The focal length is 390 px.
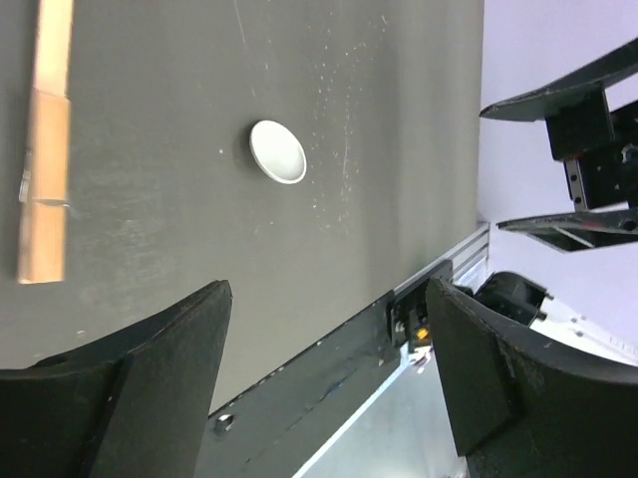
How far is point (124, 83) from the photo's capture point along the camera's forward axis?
0.22m

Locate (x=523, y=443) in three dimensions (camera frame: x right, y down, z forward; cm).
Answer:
(3.8, 3.9, 7.4)

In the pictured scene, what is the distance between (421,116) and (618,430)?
0.49m

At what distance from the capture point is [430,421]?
0.65 m

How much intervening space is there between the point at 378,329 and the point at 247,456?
213 millimetres

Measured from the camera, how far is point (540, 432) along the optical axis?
68mm

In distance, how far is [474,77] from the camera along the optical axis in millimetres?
631

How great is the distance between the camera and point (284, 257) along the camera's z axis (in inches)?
13.20

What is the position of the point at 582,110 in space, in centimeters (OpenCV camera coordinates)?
(20.6, -10.3, 30.6)

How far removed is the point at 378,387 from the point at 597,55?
2.003ft

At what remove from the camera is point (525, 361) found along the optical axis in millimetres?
74

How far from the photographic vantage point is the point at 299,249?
349 mm

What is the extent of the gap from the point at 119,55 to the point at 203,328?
6.91 inches

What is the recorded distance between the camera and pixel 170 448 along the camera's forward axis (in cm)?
9.4

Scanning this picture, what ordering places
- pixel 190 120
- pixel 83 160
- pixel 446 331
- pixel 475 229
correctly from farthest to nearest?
pixel 475 229
pixel 190 120
pixel 83 160
pixel 446 331

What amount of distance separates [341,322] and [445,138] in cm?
32.3

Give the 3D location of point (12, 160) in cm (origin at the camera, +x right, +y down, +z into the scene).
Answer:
(-14.7, -3.7, 18.1)

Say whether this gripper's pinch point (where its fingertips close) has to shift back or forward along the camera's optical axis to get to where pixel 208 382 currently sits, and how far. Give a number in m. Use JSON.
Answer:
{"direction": "back", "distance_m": 0.025}

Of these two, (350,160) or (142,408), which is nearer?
(142,408)

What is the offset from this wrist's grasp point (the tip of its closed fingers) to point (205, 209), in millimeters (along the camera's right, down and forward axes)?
(-82, -40, 118)

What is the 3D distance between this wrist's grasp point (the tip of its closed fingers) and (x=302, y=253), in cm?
20.4

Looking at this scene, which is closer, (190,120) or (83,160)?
(83,160)

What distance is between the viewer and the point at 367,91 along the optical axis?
0.40m

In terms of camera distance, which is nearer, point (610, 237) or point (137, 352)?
point (137, 352)

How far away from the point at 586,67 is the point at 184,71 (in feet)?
0.94

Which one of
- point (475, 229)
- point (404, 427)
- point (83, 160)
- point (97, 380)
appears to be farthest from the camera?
point (475, 229)

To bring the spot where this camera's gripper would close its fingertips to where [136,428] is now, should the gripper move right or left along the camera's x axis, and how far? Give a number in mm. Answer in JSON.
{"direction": "left", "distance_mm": 39}
